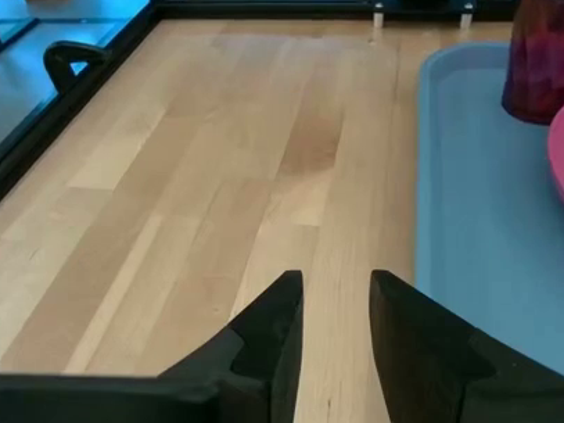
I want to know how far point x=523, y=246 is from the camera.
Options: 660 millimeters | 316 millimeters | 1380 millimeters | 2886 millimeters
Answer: 316 millimeters
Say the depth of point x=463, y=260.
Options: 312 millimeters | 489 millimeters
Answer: 312 millimeters
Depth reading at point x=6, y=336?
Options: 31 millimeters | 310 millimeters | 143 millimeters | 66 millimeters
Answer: 310 millimeters
